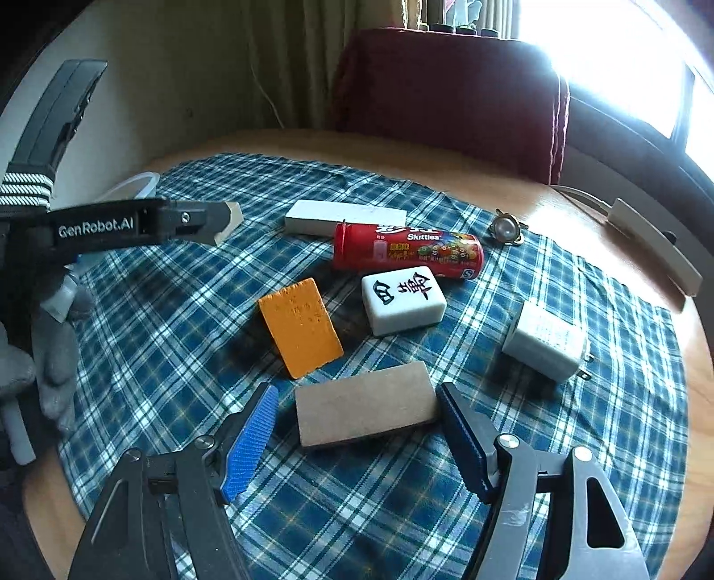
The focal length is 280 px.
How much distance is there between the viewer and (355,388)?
113 mm

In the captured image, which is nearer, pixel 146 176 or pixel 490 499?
pixel 490 499

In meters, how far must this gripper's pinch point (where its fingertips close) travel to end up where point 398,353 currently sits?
0.027

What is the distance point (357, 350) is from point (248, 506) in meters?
0.094

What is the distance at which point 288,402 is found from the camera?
123mm

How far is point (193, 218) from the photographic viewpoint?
117mm

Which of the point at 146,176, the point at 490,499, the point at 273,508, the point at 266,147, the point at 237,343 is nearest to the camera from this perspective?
the point at 490,499

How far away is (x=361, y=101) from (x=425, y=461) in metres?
0.599

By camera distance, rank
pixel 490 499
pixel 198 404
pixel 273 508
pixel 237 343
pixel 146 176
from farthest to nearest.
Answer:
pixel 146 176, pixel 237 343, pixel 198 404, pixel 273 508, pixel 490 499

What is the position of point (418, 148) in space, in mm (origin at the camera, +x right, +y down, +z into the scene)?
(91, -253, 359)

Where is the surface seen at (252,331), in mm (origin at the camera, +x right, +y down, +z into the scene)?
(-60, 10, 147)

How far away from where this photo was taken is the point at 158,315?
15.4 cm

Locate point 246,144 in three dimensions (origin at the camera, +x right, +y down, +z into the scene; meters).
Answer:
(-0.205, -0.311, 0.404)

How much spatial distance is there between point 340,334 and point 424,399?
0.191 feet

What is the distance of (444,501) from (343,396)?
0.211 ft

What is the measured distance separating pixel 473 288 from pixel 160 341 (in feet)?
0.672

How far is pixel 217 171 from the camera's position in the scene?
0.319m

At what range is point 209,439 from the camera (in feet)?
0.234

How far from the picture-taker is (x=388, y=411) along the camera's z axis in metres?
0.107

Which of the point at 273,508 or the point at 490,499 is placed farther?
the point at 273,508

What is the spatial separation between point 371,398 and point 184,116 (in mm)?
868

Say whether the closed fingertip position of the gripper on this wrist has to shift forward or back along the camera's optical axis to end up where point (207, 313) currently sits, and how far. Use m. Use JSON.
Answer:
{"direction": "forward", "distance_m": 0.026}

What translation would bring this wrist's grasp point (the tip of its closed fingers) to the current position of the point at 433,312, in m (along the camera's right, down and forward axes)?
(0.037, -0.038, 0.008)

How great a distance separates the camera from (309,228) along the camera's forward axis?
0.197 metres

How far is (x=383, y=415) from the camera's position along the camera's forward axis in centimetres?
10.6

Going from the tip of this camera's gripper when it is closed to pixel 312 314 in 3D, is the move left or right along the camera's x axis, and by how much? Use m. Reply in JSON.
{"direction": "left", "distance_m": 0.024}

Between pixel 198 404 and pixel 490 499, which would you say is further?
pixel 198 404
